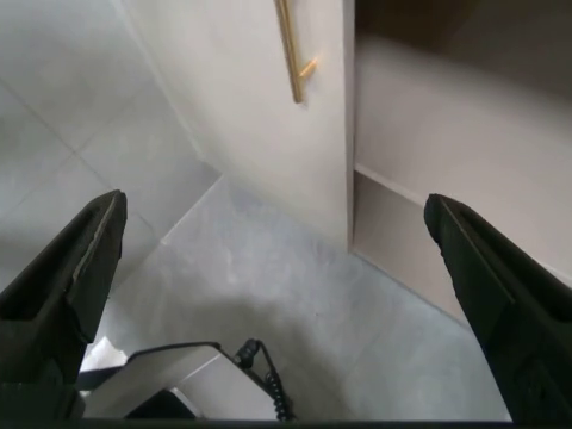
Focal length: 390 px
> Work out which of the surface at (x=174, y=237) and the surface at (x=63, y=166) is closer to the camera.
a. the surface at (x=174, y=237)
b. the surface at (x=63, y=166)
b
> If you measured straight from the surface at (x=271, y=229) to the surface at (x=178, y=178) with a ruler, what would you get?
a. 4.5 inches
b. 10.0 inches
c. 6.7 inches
b
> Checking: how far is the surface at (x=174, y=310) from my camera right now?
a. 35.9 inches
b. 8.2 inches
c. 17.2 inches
a
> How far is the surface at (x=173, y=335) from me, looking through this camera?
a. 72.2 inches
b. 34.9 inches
b
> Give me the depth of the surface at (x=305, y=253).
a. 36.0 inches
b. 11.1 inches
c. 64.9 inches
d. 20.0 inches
a
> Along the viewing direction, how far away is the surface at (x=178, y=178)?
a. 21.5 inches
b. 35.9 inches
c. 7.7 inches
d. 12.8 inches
b
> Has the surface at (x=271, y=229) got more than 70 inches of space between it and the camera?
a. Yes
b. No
b
